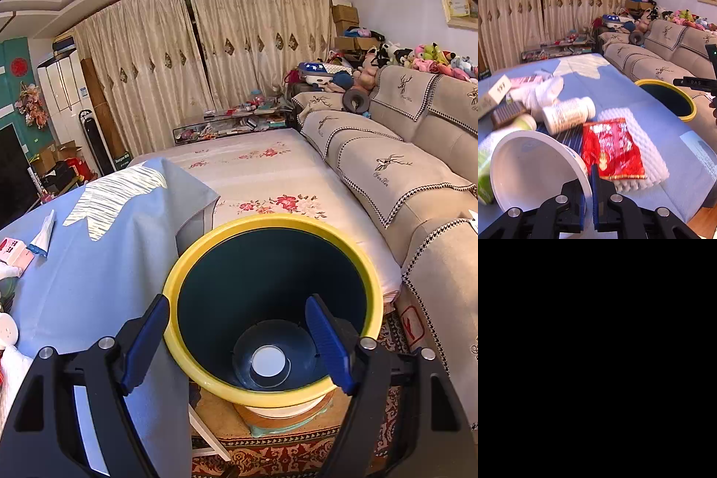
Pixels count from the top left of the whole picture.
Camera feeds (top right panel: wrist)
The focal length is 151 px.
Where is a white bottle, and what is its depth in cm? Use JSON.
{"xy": [569, 115], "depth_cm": 23.6}
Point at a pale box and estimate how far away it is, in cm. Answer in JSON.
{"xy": [489, 99], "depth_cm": 23.3}
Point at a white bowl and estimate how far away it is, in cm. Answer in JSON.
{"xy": [528, 168], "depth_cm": 12.4}
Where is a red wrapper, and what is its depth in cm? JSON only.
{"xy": [611, 148], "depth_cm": 20.0}
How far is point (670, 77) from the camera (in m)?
1.049
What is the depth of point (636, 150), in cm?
19.3
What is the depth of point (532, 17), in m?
2.015
